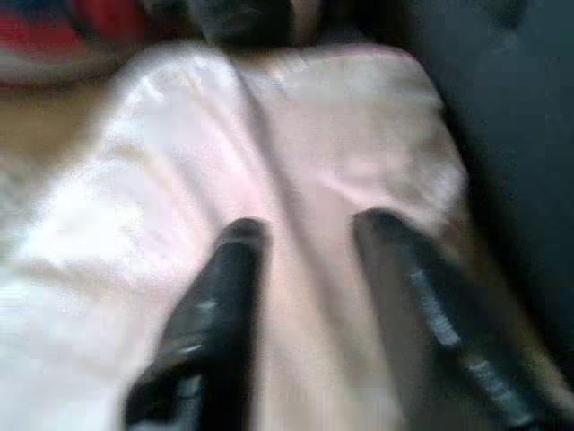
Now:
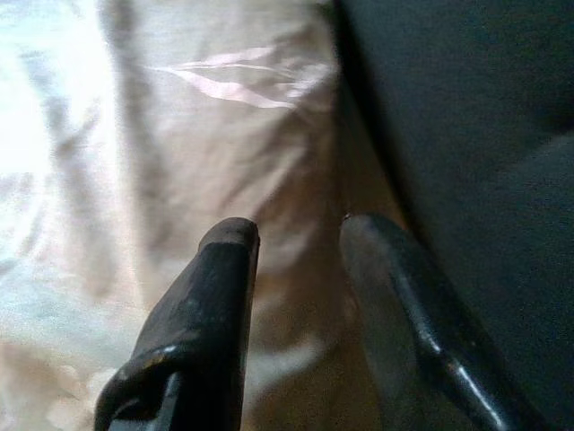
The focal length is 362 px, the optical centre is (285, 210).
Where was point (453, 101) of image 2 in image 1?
out of view
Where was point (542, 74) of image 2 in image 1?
out of view
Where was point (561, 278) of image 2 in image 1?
out of view
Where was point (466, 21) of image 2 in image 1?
out of view
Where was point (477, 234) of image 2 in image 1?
out of view
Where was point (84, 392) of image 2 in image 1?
out of view
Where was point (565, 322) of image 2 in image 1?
out of view
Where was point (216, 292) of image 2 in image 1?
on the gripper
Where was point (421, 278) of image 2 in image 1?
on the gripper
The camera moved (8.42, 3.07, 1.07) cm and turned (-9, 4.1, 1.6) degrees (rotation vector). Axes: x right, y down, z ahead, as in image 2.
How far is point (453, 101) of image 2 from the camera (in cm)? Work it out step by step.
Match in image 1: out of view, so can't triangulate
Depth ≈ 23.9 cm
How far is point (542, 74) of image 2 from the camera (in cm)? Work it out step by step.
Match in image 1: out of view, so can't triangulate
Depth ≈ 17.7 cm
